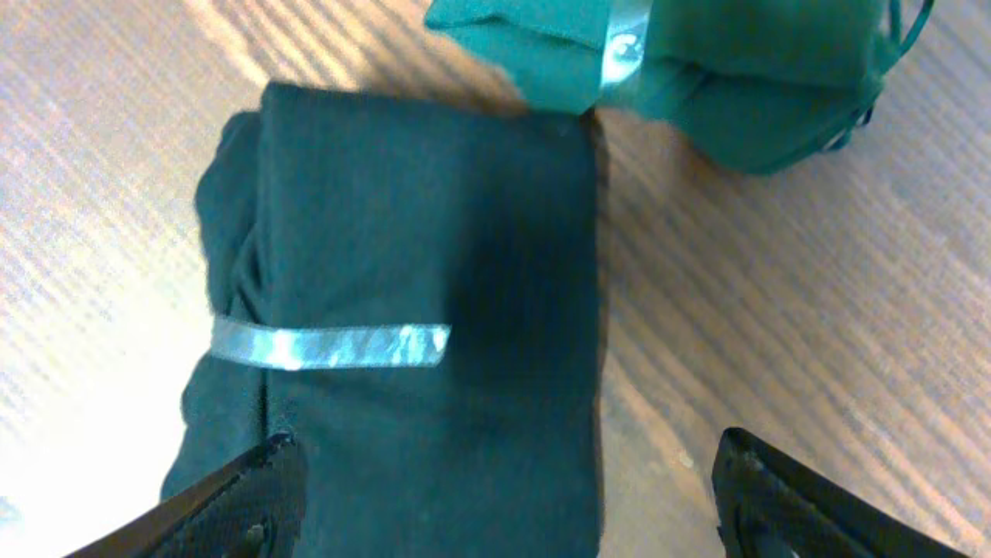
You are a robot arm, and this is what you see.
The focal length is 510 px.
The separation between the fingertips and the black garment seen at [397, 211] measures 8.5 centimeters.
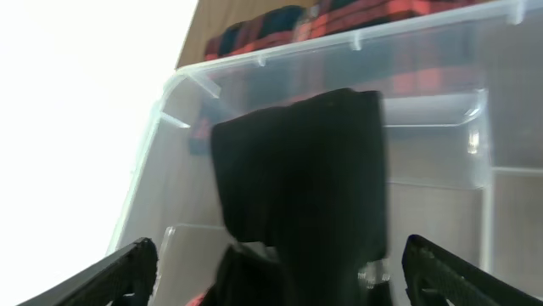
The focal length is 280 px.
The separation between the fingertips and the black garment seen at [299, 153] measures 5.5 centimeters.
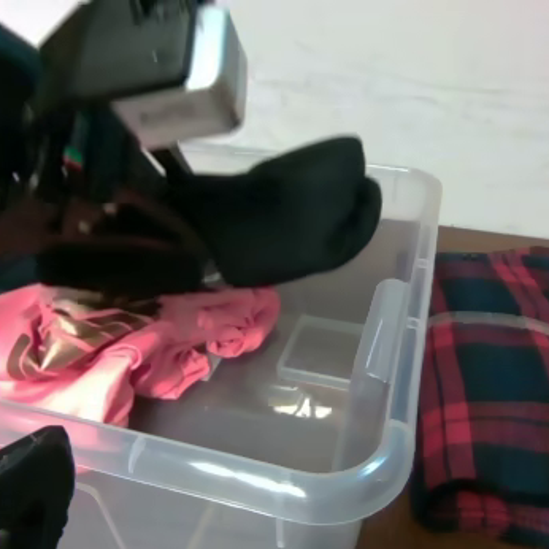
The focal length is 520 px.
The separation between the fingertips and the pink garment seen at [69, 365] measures 23.7 centimeters.
